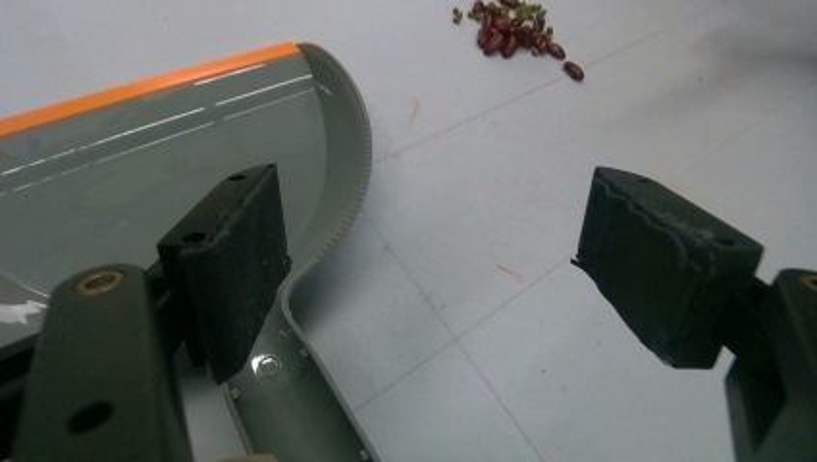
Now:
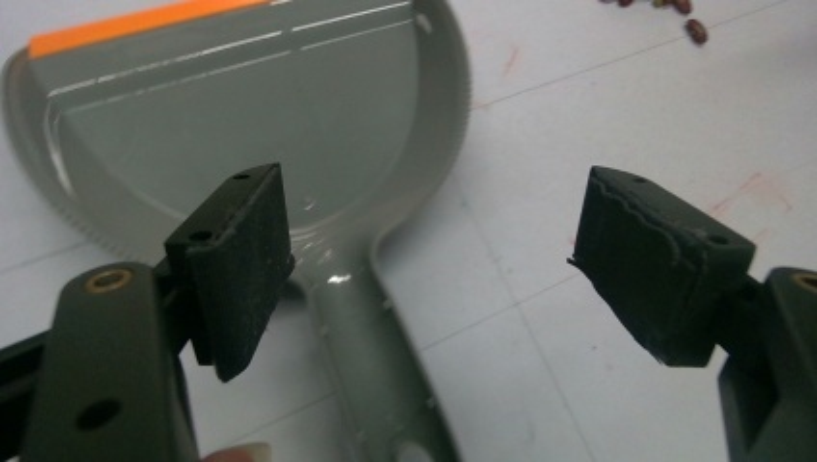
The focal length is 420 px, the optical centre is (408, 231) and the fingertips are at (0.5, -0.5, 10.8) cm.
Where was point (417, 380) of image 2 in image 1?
[349, 432]
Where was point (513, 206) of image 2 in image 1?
[436, 243]
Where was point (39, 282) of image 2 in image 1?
out of view
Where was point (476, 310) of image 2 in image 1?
[415, 353]
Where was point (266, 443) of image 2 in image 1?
out of view
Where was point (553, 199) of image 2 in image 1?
[475, 230]
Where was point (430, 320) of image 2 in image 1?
[365, 372]
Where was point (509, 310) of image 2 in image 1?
[449, 347]
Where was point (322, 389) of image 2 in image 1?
out of view
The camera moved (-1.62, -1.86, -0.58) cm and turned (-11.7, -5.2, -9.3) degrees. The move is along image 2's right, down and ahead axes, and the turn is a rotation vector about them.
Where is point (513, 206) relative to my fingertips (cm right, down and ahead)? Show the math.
Same point in image 1: (436, 243)
Lens distortion: small
Corrected for the turn = (436, 243) rotated by (11.7, 5.2, 9.3) degrees = (480, 164)
Disparity in y = 164 - 206 = -42 px
Pixels from centre = 164 - 231 = -67 px
Depth = (focal length * move down - pixels from centre * move ahead) / disparity = (420 * (-1.86) - (-67) * (-0.58)) / (-42) = (-781.2 - 38.86) / (-42) = -820.06 / (-42) = 19.5 cm
Right of the camera = (x - centre x) * depth / focal length = (513 - 408) * 19.5 / 420 = 4.9 cm
Down from the camera = (y - centre y) * depth / focal length = (206 - 231) * 19.5 / 420 = -1.2 cm
From the fingertips = (right, down, depth) - fingertips = (4.9, -1.2, 19.5) - (0.5, -0.5, 10.8) = (4.4, -0.7, 8.7) cm
Between the fingers? no
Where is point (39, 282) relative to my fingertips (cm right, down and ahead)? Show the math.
Same point in image 1: out of view, so can't triangulate
Depth by eye ~ 15.8 cm
Right of the camera ~ -14.1 cm
Down from the camera ~ 1.9 cm
From the fingertips = (right, down, depth) - fingertips = (-14.1, 1.9, 15.8) - (0.5, -0.5, 10.8) = (-14.6, 2.4, 5.0) cm
Between the fingers? no
